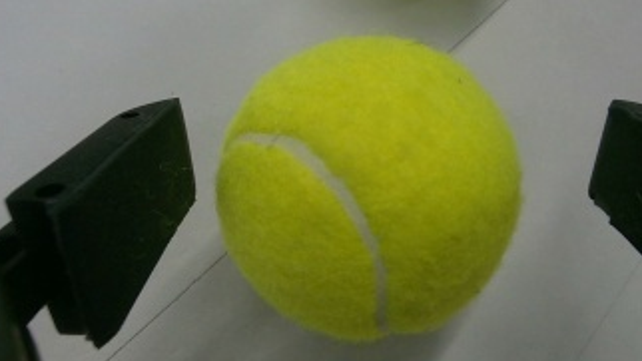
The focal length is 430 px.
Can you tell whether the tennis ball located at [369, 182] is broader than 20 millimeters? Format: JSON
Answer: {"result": true}
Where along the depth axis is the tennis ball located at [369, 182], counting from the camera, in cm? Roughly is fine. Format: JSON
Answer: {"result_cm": 7}
